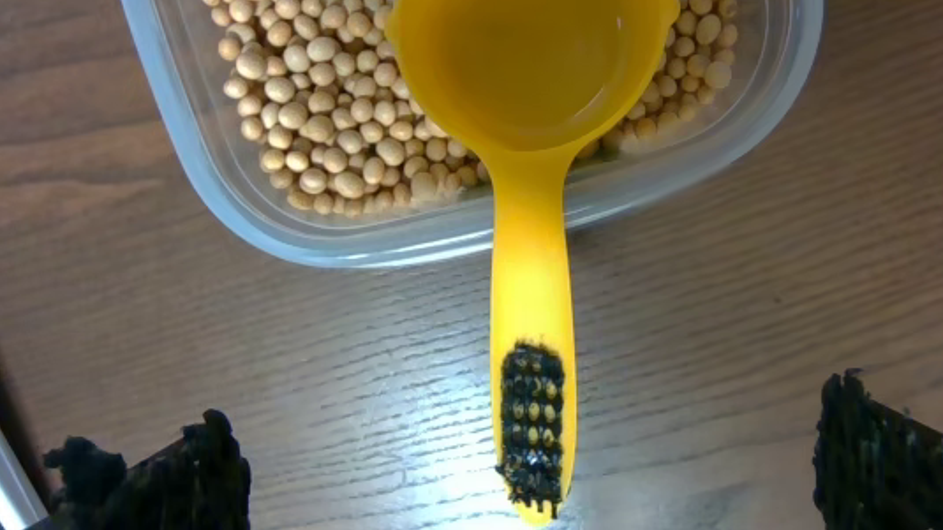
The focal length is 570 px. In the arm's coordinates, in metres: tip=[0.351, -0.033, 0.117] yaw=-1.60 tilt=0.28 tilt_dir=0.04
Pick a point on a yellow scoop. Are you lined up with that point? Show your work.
Yellow scoop: pixel (531, 18)
Going straight down, the gripper lands at: (517, 364)
Offset right in the image ≈ 0.002 m
Offset up in the image ≈ 0.086 m
Image right, in the arm's axes = (cos(yaw), sin(yaw)) = (cos(-1.60), sin(-1.60)) = (-0.029, -1.000)
Image up, in the arm's axes = (-sin(yaw), cos(yaw)) = (1.000, -0.029)
Move = offset right × image right + offset up × image up = 0.002 × (-0.029, -1.000) + 0.086 × (1.000, -0.029) = (0.086, -0.004) m
Goal = tip + move = (0.351, -0.033) + (0.086, -0.004) = (0.437, -0.037) m
Length of the move = √(0.086² + (-0.004)²) = 0.086 m
Lined up (within 0.02 m)? 0.086 ≥ 0.02, so no
